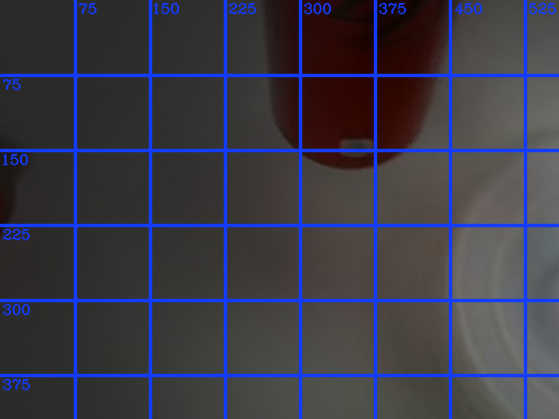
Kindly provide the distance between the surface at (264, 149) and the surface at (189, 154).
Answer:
0.028 metres
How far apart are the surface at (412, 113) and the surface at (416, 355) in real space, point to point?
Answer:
0.080 metres
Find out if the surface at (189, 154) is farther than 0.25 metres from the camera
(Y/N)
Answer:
Y
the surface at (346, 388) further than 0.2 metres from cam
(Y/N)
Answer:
Y
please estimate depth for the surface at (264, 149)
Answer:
0.326 metres
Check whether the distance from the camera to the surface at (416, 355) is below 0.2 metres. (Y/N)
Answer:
N
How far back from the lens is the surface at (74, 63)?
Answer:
0.337 metres
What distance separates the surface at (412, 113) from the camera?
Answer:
0.294 metres
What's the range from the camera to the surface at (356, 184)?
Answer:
0.322 metres
